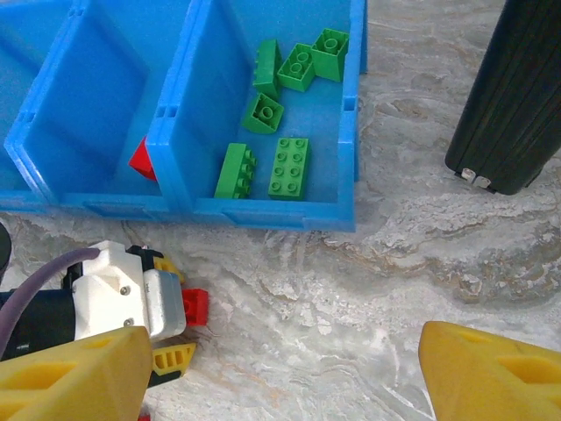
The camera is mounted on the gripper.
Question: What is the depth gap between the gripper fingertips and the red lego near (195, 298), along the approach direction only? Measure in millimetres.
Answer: About 179 millimetres.

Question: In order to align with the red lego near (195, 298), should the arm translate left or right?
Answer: Left.

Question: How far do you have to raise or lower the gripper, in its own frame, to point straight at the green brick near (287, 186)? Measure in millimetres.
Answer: Down 46 millimetres.

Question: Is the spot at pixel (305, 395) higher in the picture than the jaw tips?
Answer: No.

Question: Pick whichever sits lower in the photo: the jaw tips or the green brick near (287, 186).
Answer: The jaw tips.

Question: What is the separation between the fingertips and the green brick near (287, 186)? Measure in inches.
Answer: About 9.4 inches.

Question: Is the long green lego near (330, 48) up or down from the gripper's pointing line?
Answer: Up.

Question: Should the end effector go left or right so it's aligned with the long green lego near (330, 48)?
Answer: Right.

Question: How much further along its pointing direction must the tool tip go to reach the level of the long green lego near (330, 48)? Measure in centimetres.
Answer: About 32.2 centimetres.

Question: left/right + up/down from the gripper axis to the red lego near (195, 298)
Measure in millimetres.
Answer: Left 79 millimetres / down 133 millimetres.

